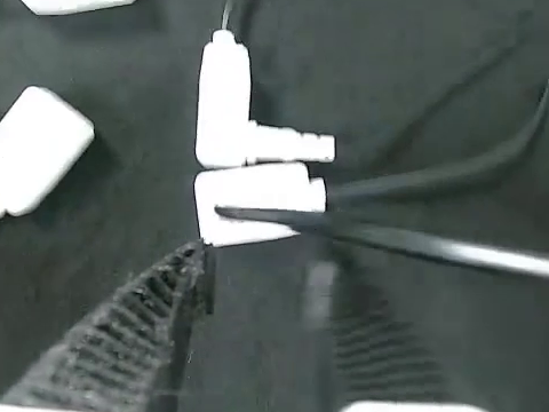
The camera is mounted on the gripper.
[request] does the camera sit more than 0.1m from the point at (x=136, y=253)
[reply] Yep.
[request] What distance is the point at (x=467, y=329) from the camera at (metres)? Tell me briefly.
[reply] 0.247m, roughly.
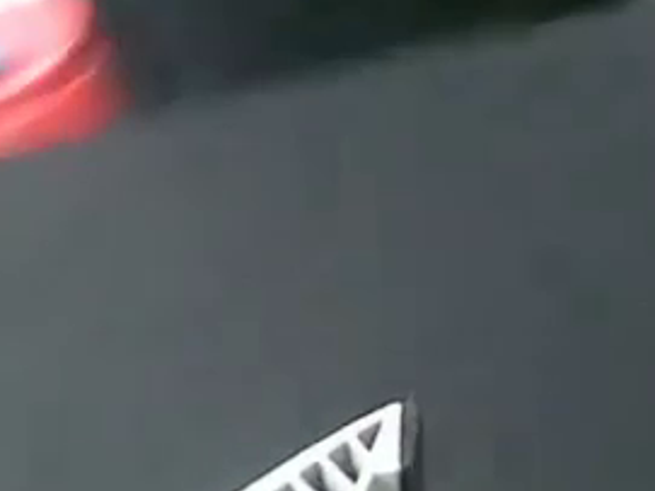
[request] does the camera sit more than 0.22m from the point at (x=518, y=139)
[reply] Yep.
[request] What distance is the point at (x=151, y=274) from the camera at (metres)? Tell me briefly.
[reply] 0.416m, roughly.
